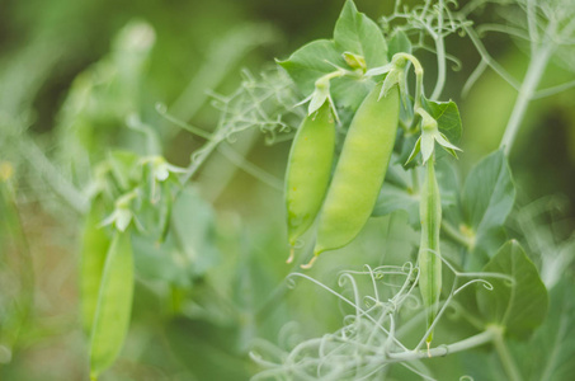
Question: What is the longest measurement of the cluster of pea pods at pixel [362, 175]?
Answer: Estimated 11.0 cm.

Question: Seen from the camera, which is farther off, the cluster of pea pods at pixel [362, 175] or the plant stem at pixel [526, 93]?
Answer: Probably the plant stem.

Question: Check whether the width of the cluster of pea pods at pixel [362, 175] is under 10 cm. True or false?
Answer: True

Question: how far away is the green pea pod at pixel [430, 247] from the camera in this shot
Answer: It's about 37.0 cm away.

Question: Ignore everything else; how wide is the pointed leaf at pixel [515, 295]?
Answer: I'd estimate 2.9 cm.

Question: Work out how long the green pea pod at pixel [430, 247] is.
Answer: I'd put the green pea pod at pixel [430, 247] at 6.8 cm.

Question: how far away is the pointed leaf at pixel [515, 295] from the camera in this shot
Answer: The depth is 41.7 cm.

